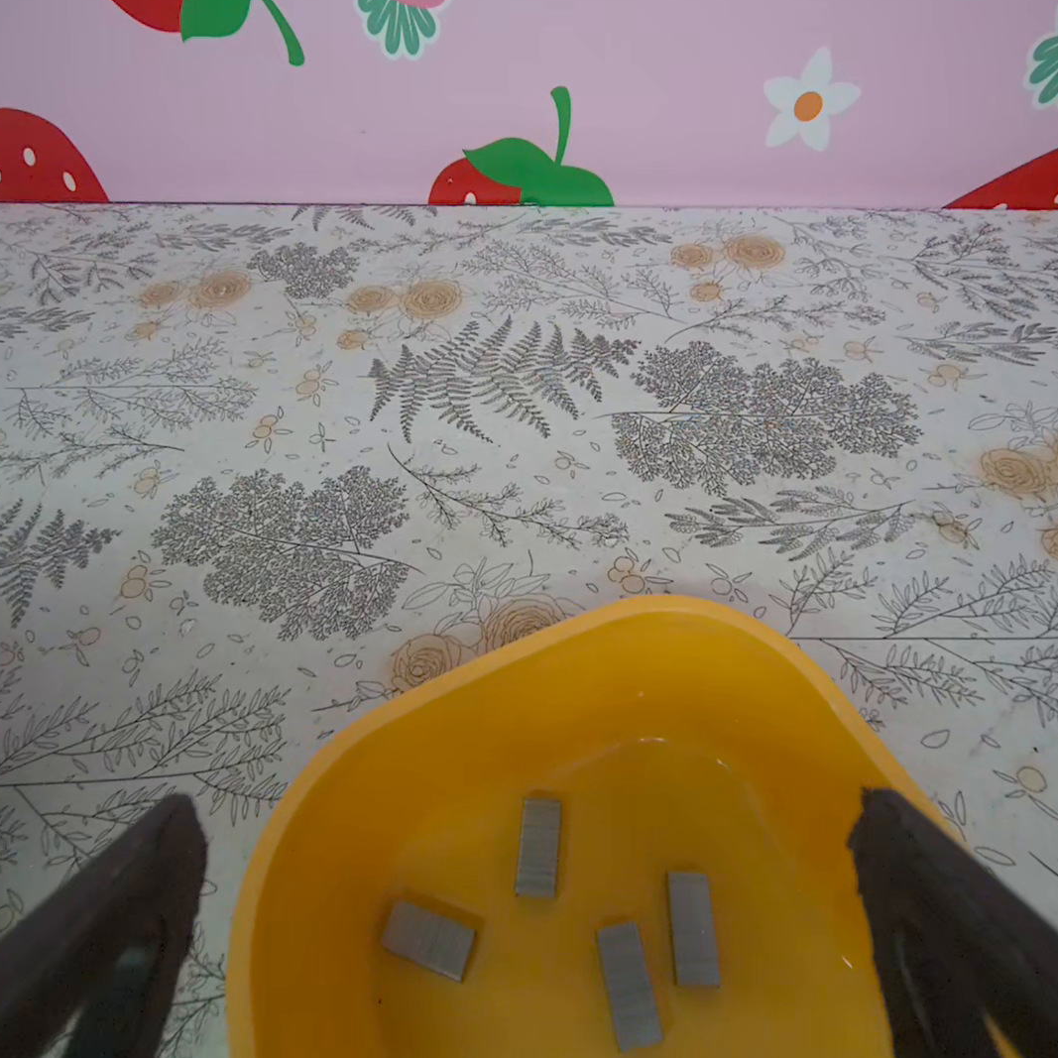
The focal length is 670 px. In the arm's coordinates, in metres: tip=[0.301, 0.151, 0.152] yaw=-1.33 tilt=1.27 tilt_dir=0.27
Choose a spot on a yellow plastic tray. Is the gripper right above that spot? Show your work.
Yellow plastic tray: at (656, 710)
Where the gripper would land: (556, 1007)
Offset right in the picture ≈ 0.036 m
Offset up in the picture ≈ 0.072 m
Picture right, in the arm's axes = (cos(yaw), sin(yaw)) = (cos(-1.33), sin(-1.33)) = (0.238, -0.971)
Picture up, in the arm's axes = (-sin(yaw), cos(yaw)) = (0.971, 0.238)
Move = offset right × picture right + offset up × picture up = 0.036 × (0.238, -0.971) + 0.072 × (0.971, 0.238) = (0.078, -0.018) m
New position = tip + move = (0.301, 0.151) + (0.078, -0.018) = (0.379, 0.133) m
Length of the move = √(0.078² + (-0.018)²) = 0.080 m
Lined up (within 0.02 m)? 0.080 ≥ 0.02, so no
